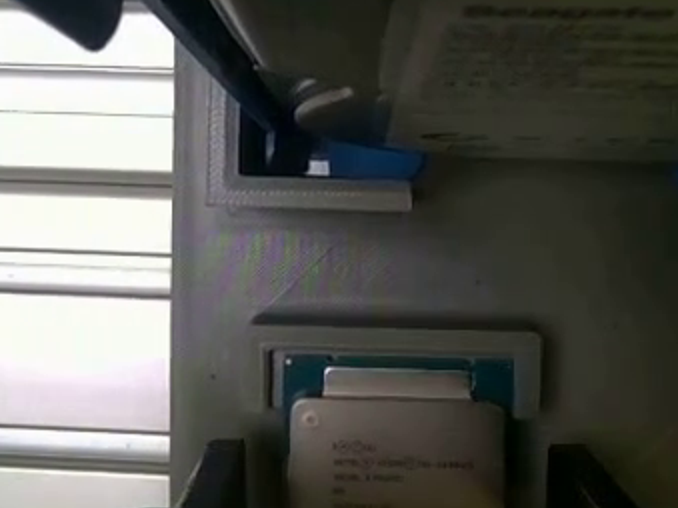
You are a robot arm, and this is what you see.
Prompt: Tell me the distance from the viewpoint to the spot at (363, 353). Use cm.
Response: 15.7cm.

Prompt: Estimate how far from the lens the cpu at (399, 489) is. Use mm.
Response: 154mm.

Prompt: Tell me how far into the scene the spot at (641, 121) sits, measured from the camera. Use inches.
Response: 3.8in.

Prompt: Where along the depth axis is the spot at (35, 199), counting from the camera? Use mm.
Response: 172mm.

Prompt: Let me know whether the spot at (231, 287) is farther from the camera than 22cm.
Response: No.

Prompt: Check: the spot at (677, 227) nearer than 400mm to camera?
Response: Yes.

